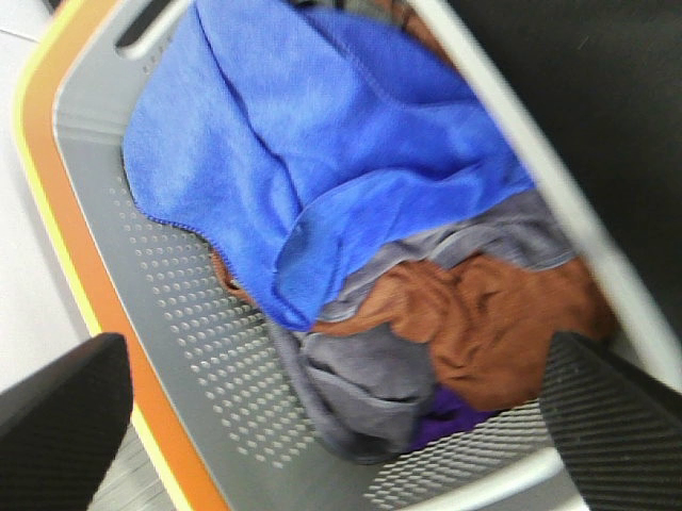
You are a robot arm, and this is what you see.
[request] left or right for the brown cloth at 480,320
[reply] Compared with the jaws, the brown cloth at 480,320 is off to the right.
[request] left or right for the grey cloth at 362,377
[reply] Compared with the jaws, the grey cloth at 362,377 is off to the right.
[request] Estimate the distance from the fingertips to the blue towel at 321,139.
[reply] The distance separating the blue towel at 321,139 from the fingertips is 259 millimetres.
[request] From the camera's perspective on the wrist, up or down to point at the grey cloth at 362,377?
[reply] To line up on the grey cloth at 362,377, the camera view shows the gripper should go down.
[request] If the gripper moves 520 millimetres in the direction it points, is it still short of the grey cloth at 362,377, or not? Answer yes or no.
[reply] No
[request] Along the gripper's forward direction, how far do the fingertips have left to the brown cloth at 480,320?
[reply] The remaining forward travel before the fingers are even with the brown cloth at 480,320 is 209 millimetres.
